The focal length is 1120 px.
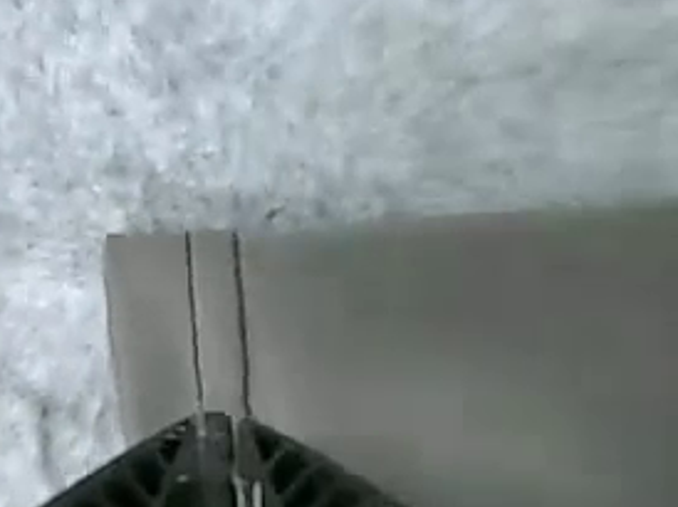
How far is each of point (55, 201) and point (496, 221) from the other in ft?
0.219

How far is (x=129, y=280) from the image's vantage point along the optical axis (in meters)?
0.168

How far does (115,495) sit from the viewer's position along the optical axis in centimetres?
11.4

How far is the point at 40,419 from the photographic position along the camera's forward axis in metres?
0.174

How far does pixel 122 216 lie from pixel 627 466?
3.35 inches

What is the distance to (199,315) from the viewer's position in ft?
0.544

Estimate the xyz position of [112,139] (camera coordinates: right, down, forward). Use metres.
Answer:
(-0.034, -0.017, 0.169)

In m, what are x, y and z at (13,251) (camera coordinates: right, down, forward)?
(-0.050, 0.000, 0.170)

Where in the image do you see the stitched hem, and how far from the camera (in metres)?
(211, 327), 0.166 metres

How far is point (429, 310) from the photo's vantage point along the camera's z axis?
16.6cm

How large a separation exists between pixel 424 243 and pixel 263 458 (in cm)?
5.5

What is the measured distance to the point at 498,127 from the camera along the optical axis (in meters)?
0.174

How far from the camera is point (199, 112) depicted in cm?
17.0

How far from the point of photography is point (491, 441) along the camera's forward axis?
0.169 m
